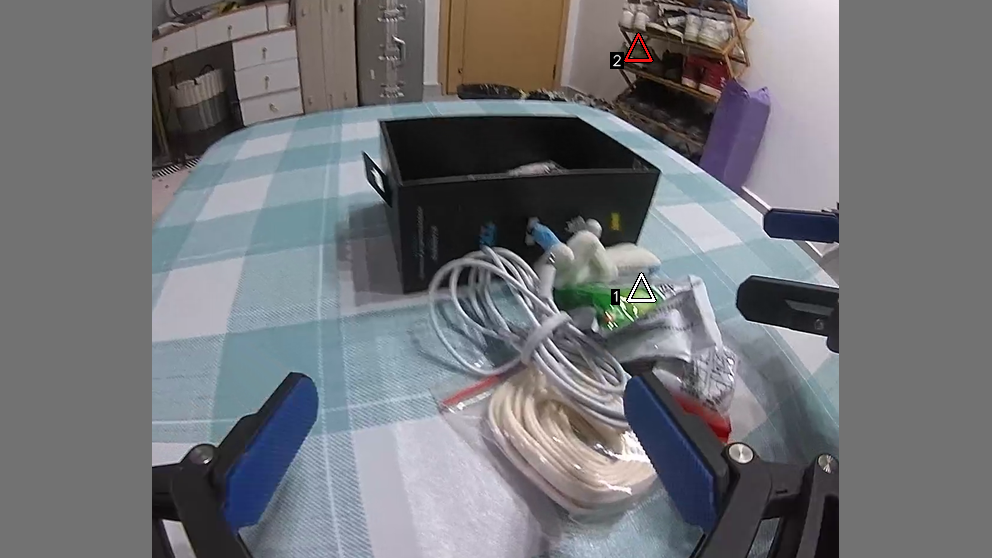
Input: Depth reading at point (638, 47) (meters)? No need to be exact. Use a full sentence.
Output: The camera is separated from point (638, 47) by 1.47 m.
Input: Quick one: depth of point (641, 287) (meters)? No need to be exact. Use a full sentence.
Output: The range from the camera to point (641, 287) is 0.17 m.
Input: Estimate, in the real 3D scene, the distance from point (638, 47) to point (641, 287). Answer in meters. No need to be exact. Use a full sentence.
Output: In the real scene, point (638, 47) and point (641, 287) are separated by 1.86 m, point to point.
